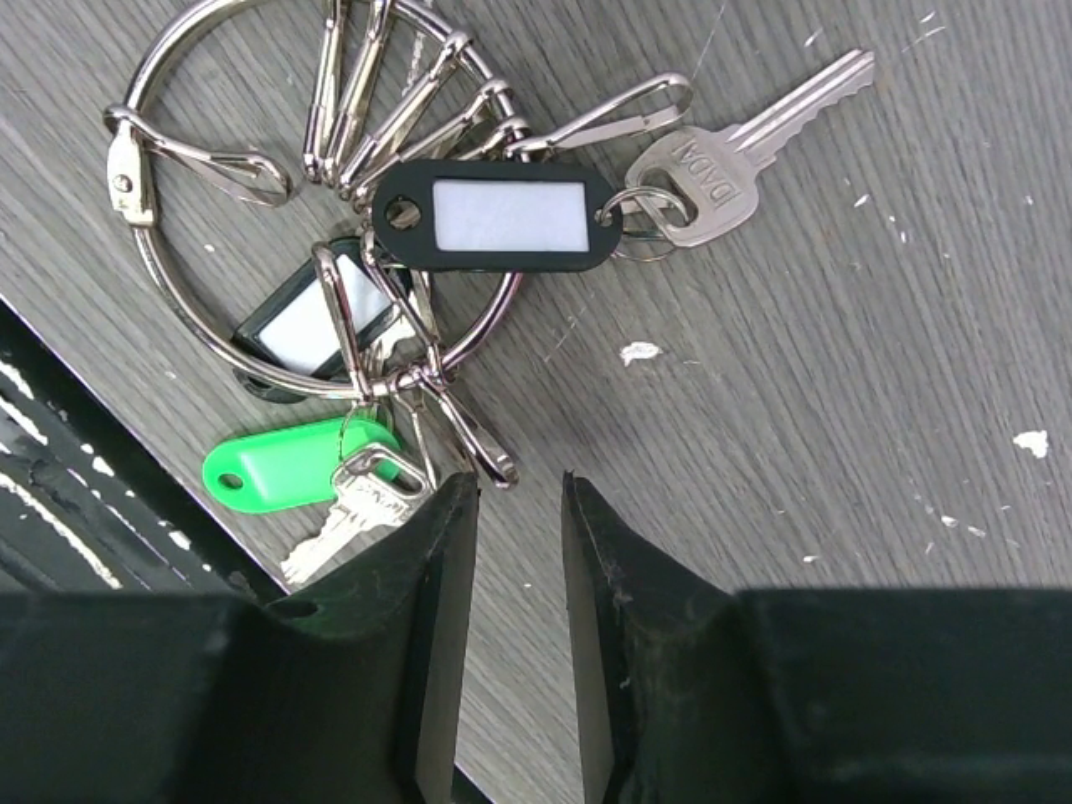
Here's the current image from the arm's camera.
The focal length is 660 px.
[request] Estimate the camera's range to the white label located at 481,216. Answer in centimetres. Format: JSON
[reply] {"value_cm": 12.5}
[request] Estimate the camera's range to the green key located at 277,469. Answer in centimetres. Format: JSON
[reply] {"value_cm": 15.9}
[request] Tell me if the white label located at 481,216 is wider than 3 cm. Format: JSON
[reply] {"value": false}
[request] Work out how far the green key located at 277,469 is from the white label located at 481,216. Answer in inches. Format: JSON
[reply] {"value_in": 3.2}
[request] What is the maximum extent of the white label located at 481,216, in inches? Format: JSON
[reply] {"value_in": 1.2}
